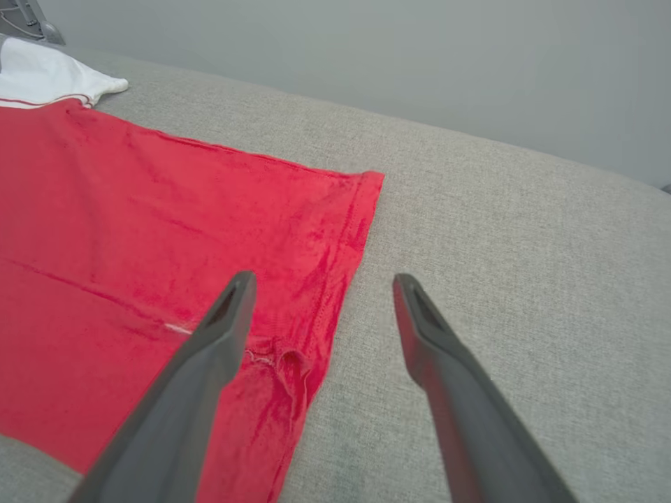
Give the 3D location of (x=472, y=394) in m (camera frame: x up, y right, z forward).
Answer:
(-0.028, 0.027, 0.070)

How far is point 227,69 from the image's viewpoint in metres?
0.601

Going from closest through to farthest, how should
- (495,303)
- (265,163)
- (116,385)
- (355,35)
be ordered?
(116,385) < (495,303) < (265,163) < (355,35)

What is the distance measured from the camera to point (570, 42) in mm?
432

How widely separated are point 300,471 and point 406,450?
0.055m

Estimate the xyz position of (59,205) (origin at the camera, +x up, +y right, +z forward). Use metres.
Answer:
(0.034, -0.201, 0.232)

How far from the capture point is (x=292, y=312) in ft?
0.681

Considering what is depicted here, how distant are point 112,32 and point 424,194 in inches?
27.61

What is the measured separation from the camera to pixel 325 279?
22.0 cm

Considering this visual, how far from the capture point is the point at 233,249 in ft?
0.746

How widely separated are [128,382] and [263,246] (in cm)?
11.2

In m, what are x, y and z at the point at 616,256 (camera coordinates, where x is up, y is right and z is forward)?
(-0.003, 0.216, 0.275)

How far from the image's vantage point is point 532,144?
55.6 centimetres

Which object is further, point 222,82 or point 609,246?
point 222,82

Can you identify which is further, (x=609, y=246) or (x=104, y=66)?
(x=104, y=66)

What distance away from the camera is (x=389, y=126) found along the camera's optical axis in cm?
34.3

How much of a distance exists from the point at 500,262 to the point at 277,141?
205mm

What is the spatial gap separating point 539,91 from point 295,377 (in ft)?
1.708

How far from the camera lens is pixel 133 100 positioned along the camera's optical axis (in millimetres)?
314

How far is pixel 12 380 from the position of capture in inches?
6.79

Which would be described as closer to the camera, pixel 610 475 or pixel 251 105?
pixel 610 475

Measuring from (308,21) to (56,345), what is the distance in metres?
0.519

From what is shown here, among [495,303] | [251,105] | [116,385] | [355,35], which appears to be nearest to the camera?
[116,385]
